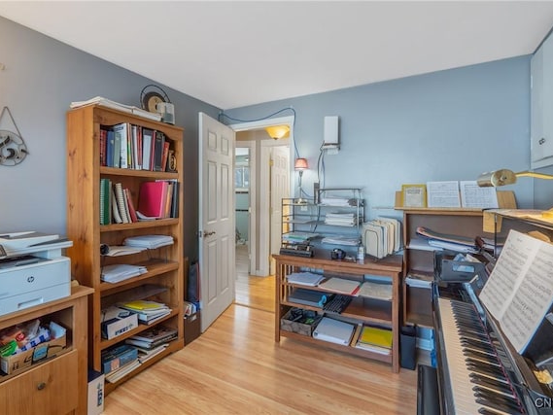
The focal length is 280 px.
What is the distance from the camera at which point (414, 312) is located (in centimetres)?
227

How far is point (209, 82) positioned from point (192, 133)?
57cm

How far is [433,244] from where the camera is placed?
200 centimetres

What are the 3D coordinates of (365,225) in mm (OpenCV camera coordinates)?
(683, 143, 2202)

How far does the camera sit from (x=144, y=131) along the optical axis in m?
1.93

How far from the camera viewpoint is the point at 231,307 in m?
3.04

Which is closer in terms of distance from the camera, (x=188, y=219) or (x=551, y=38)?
(x=551, y=38)

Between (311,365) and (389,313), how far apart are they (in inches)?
27.5

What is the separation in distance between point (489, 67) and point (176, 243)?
266 centimetres

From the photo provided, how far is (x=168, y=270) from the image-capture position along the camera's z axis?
2.13 metres

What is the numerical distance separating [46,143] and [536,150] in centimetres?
304

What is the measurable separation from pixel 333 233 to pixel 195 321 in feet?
4.71

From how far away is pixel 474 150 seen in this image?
2.15 m

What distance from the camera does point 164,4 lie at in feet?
4.53

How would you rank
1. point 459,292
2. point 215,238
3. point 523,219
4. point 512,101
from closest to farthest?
point 523,219 < point 459,292 < point 512,101 < point 215,238

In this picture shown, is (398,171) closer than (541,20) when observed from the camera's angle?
No

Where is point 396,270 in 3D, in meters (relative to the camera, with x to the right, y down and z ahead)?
(0.81, 0.43, 1.95)

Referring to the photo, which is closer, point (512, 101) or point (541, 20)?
point (541, 20)

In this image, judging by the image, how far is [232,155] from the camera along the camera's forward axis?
3.00m

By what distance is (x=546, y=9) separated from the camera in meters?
1.50

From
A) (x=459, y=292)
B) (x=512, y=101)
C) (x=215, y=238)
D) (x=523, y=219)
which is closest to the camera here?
(x=523, y=219)

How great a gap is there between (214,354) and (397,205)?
1826 millimetres

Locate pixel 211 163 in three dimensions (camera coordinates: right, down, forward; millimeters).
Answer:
(-606, -403, 2569)
